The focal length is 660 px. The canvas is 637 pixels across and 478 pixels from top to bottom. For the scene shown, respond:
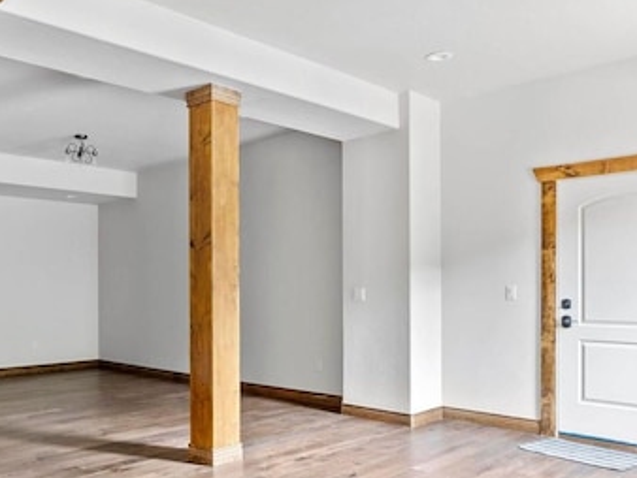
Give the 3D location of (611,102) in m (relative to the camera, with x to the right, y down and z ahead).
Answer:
(2.18, -1.02, 5.38)

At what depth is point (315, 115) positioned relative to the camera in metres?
5.43

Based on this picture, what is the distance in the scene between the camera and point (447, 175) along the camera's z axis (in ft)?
20.4

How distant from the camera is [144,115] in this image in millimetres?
6133

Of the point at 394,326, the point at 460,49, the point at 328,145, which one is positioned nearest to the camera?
the point at 460,49

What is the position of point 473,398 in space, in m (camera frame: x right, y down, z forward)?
(1.35, 1.42, 5.97)

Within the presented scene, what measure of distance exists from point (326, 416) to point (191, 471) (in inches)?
83.9

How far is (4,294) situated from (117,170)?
223 centimetres

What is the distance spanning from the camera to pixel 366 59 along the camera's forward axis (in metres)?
5.03

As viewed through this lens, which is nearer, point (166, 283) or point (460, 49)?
point (460, 49)

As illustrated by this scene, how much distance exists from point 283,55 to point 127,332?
5.45 meters

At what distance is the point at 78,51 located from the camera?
3.72 m

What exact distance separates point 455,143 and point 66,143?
4074 millimetres

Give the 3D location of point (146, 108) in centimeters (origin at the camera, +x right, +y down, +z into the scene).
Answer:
(-157, -118, 587)

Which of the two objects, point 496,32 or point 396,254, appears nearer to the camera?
point 496,32

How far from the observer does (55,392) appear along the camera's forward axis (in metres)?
7.08

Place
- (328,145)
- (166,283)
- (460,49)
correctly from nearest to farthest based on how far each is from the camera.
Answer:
(460,49) → (328,145) → (166,283)

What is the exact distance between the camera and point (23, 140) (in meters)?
6.82

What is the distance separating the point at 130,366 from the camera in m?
8.82

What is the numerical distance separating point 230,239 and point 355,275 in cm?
186

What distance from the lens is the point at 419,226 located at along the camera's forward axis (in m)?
5.95

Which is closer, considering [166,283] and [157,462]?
[157,462]

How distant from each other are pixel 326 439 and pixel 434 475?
3.77ft
